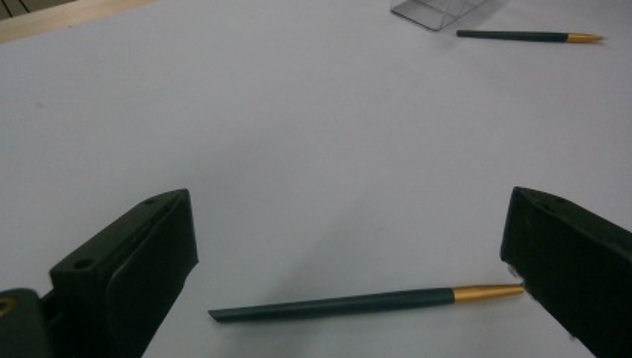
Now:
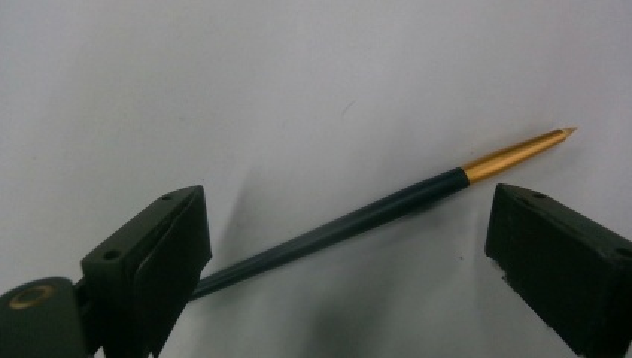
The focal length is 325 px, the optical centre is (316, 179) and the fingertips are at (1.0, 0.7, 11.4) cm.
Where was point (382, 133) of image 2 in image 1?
[399, 250]
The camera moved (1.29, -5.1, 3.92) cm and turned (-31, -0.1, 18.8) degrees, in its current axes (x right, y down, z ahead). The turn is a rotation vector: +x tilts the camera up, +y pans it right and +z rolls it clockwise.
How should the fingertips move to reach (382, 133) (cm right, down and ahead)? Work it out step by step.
In image 1: (399, 250)
Lens distortion: small
Without the rotation = (399, 250) rotated by (31, 0.1, -18.8) degrees = (393, 39)
Parallax in y = 39 - 133 = -94 px
Pixels from centre = 39 - 179 = -140 px
Depth = (focal length × move down - pixels from centre × move ahead) / parallax = (325 × (-5.1) - (-140) × 3.92) / (-94) = (-1657.5 - (-548.8)) / (-94) = -1108.7 / (-94) = 11.8 cm
Right of the camera = (x - centre x) × depth / focal length = (382 - 316) × 11.8 / 325 = 2.4 cm
Down from the camera = (y - centre y) × depth / focal length = (133 - 179) × 11.8 / 325 = -1.7 cm
Offset = (right, down, depth) - fingertips = (2.4, -1.7, 11.8) - (1.0, 0.7, 11.4) = (1.4, -2.4, 0.4) cm
Would the fingertips close on that exact spot? no
